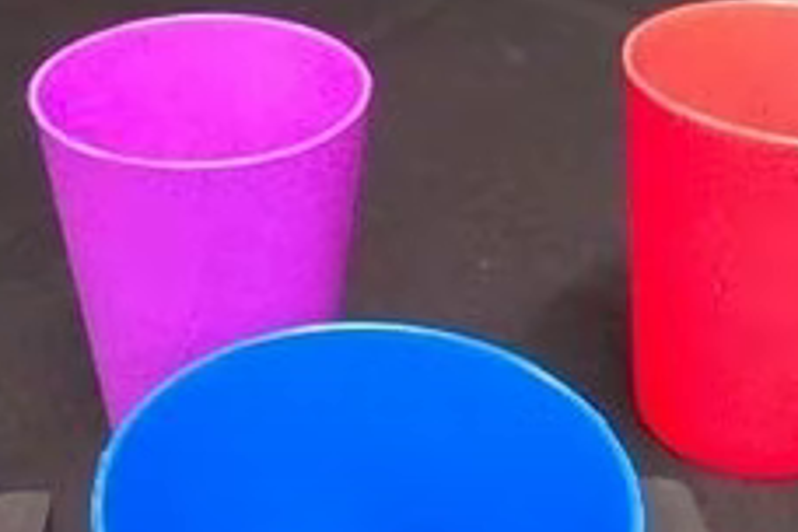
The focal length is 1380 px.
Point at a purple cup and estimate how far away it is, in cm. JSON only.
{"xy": [201, 131], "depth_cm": 29.4}
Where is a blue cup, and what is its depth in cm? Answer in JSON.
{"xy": [369, 526], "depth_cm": 19.9}
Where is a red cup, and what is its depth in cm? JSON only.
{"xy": [761, 85], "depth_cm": 29.2}
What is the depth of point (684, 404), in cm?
27.5
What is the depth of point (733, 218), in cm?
24.5
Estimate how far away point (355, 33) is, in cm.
47.2
